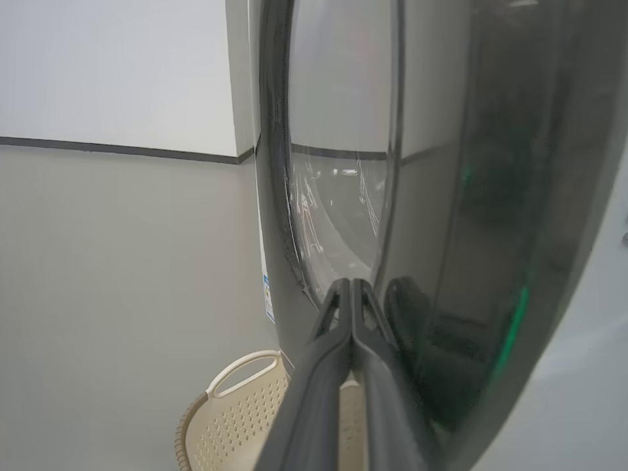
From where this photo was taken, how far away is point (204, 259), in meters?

About 0.871 meters.

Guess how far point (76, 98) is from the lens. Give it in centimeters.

It's roughly 141.3 centimeters from the lens.

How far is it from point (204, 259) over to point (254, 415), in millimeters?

I'd say 489 millimeters.

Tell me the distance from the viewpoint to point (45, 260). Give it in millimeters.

Point (45, 260) sits about 821 millimeters away.

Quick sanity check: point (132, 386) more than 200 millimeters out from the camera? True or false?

True

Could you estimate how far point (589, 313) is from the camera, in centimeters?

That's 19.2 centimeters.

